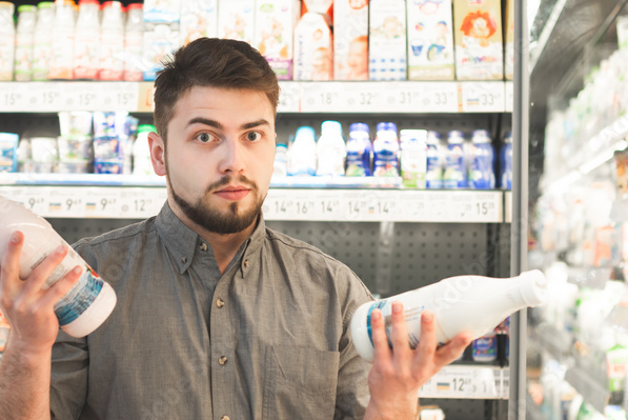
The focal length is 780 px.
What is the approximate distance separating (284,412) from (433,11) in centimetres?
159

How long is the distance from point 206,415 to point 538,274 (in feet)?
1.93

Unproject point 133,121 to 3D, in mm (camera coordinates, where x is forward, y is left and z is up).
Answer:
(2609, 613, 300)

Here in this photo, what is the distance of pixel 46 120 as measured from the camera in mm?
2983

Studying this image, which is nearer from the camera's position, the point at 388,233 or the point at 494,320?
the point at 494,320

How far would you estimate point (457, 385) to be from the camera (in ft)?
7.87

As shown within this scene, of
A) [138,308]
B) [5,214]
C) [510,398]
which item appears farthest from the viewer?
[510,398]

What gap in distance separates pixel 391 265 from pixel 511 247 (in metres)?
0.66

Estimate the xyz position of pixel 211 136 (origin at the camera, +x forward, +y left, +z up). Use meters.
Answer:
(1.35, 0.18, 0.13)

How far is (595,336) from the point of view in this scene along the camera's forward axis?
11.6 ft

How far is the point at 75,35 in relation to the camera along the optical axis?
256 cm

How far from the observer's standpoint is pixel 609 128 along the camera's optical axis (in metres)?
2.92

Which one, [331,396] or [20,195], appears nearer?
[331,396]

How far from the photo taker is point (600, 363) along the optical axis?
3.24 m

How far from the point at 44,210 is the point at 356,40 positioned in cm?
113

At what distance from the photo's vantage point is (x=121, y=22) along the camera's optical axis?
258 centimetres

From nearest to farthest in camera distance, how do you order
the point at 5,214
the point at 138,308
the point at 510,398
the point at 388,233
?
1. the point at 5,214
2. the point at 138,308
3. the point at 510,398
4. the point at 388,233

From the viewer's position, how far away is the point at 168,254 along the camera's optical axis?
143 cm

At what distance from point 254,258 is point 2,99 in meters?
1.44

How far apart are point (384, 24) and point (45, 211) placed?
1228mm

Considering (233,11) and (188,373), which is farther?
(233,11)

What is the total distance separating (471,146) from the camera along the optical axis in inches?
103

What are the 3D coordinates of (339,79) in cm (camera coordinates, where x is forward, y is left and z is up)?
(253, -8, 42)
